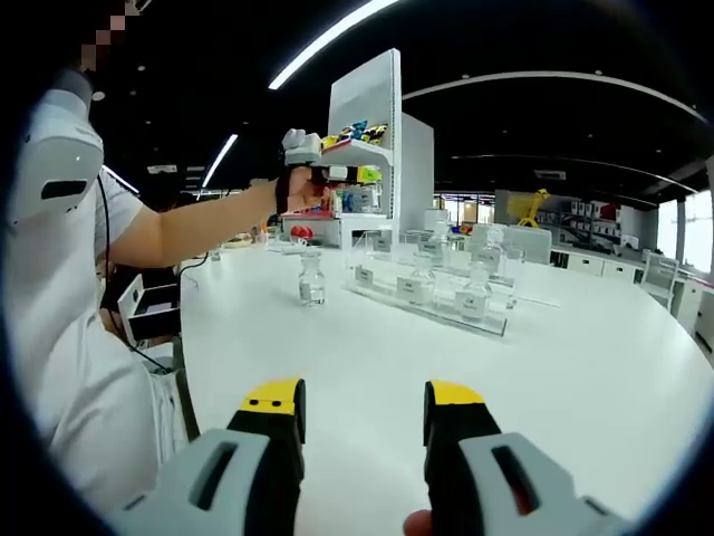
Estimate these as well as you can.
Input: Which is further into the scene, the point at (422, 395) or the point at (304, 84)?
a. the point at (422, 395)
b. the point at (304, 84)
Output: b.
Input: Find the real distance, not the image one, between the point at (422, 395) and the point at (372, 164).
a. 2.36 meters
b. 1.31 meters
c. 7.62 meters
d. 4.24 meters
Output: b.
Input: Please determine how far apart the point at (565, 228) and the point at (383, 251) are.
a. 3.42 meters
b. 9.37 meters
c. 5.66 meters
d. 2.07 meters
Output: c.
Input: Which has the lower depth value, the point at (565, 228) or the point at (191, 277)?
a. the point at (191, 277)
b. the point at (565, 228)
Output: a.
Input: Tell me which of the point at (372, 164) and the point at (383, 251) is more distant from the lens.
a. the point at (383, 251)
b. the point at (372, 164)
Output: b.
